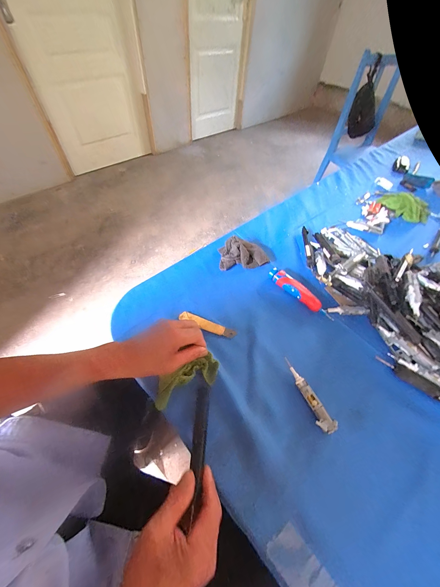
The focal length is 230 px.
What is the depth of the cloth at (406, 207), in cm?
70.1
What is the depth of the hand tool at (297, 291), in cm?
49.6
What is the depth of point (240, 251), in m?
0.536
